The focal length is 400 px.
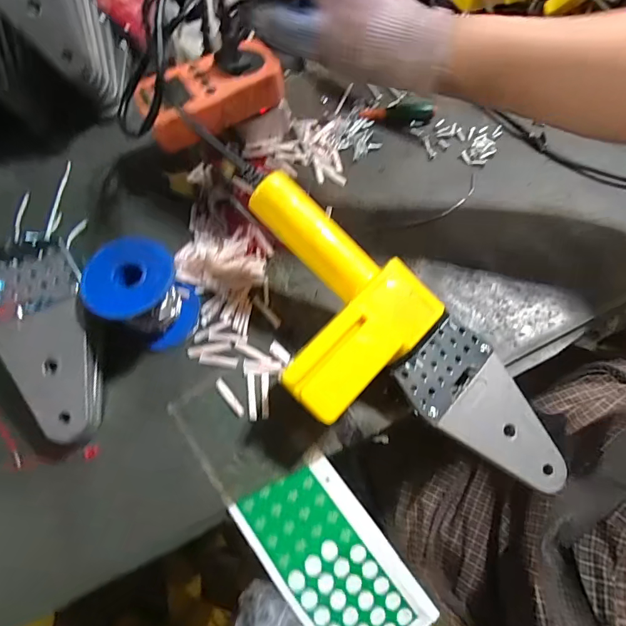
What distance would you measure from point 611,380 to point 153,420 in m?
0.450

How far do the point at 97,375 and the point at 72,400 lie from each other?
0.074 feet

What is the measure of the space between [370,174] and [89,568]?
0.383m

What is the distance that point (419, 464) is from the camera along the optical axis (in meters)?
0.443

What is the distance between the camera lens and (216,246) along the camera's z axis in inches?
13.48

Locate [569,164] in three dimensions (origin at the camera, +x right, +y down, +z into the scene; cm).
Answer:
(24.2, -14.0, 37.9)

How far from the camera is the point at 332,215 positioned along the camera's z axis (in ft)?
1.200

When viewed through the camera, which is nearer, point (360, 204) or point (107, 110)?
point (360, 204)

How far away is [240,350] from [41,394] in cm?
13.6

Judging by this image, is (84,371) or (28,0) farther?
(28,0)

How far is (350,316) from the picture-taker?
0.253 metres

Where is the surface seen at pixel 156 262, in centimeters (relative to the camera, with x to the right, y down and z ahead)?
(-11.1, -3.6, 28.4)

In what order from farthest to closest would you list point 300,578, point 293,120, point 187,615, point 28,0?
point 187,615
point 293,120
point 28,0
point 300,578

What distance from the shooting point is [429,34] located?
241mm

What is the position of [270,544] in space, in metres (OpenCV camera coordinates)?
(-0.027, 0.147, 0.256)

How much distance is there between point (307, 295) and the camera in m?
0.327

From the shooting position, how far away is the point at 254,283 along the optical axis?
0.334m

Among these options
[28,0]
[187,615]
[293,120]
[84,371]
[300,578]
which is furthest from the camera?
[187,615]

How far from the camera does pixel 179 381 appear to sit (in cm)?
30.4

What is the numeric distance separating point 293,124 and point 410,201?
154 mm

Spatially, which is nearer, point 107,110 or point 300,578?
point 300,578

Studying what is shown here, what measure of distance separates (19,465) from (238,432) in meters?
0.161

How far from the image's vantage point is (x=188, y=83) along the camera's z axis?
0.357 meters
